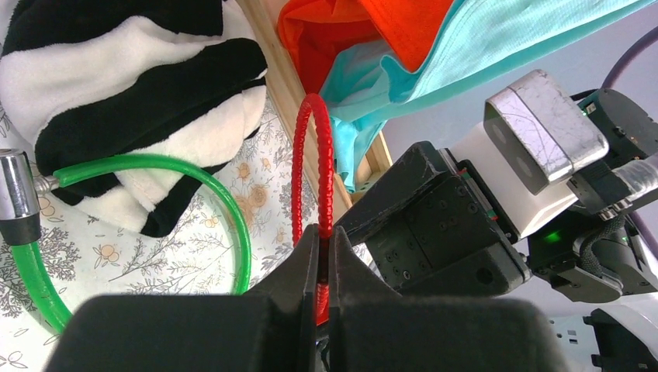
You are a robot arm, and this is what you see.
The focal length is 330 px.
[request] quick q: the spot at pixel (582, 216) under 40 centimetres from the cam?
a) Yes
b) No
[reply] a
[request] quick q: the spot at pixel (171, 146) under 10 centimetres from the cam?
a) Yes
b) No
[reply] b
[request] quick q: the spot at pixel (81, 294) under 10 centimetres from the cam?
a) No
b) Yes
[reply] a
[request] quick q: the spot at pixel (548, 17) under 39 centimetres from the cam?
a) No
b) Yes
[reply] b
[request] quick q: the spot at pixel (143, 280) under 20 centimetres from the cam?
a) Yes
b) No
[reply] b
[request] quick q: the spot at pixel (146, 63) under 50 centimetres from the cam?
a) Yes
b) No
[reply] a
